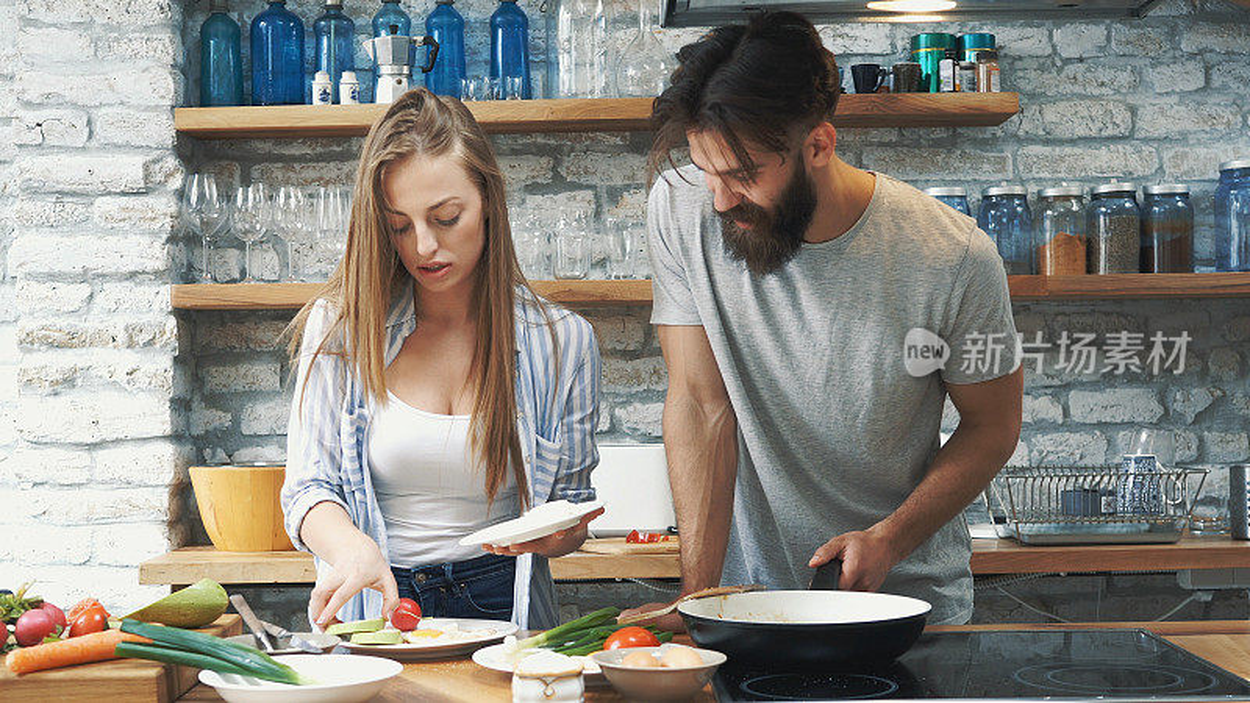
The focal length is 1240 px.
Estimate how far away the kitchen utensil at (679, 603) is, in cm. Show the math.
Opposite edges: (617, 622), (754, 585)
Real size ≈ 17.8 cm
Apparent size = √((754 - 617)² + (622 - 585)²) = 142 px
Distance from the camera = focal length · real size / apparent size = 1240 · 17.8 / 142 = 155.4 cm
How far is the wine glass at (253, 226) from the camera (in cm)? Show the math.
Opposite edges: (251, 183), (250, 281)
Real size ≈ 27.0 cm
Apparent size = √((251 - 250)² + (281 - 183)²) = 98 px
Distance from the camera = focal length · real size / apparent size = 1240 · 27.0 / 98 = 341.6 cm
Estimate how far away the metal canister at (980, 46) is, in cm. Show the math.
Opposite edges: (958, 48), (997, 48)
Real size ≈ 11.0 cm
Apparent size = 997 - 958 = 39 px
Distance from the camera = focal length · real size / apparent size = 1240 · 11.0 / 39 = 349.7 cm
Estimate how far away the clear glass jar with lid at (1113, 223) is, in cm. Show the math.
Opposite edges: (1112, 182), (1114, 274)
Real size ≈ 25.3 cm
Apparent size = √((1114 - 1112)² + (274 - 182)²) = 92 px
Distance from the camera = focal length · real size / apparent size = 1240 · 25.3 / 92 = 341.0 cm
